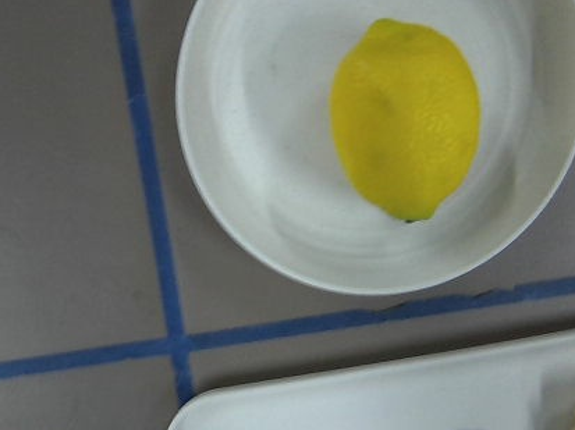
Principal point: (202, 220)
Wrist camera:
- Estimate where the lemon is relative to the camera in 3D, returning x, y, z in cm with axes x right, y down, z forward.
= (8.5, -5.4, 27.3)
